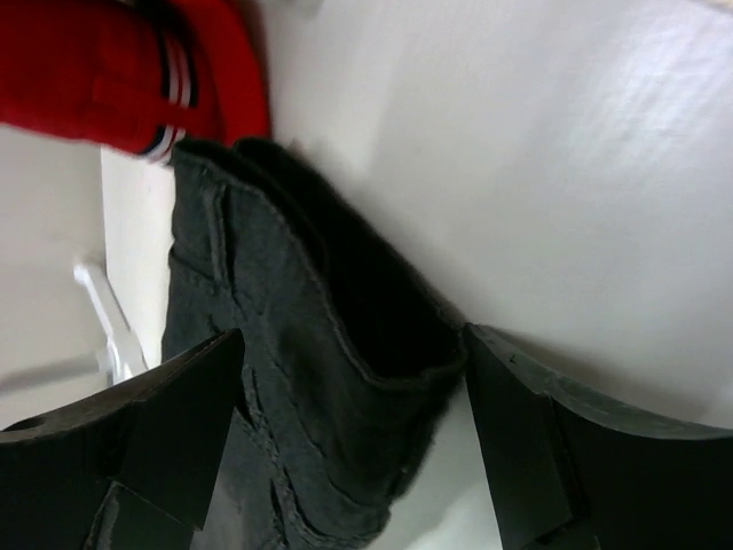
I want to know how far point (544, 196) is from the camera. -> 12.5 cm
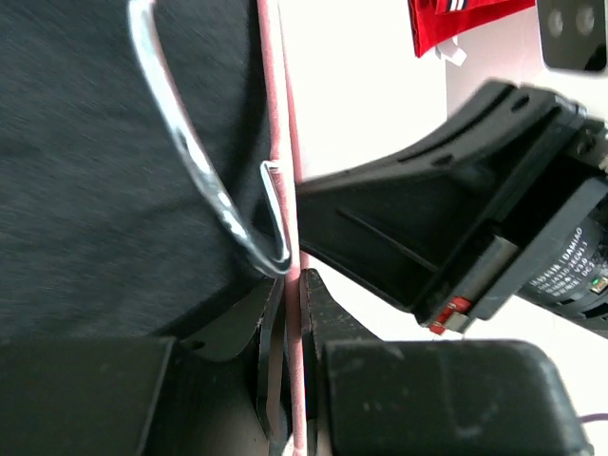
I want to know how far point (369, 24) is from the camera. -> 28.0 cm
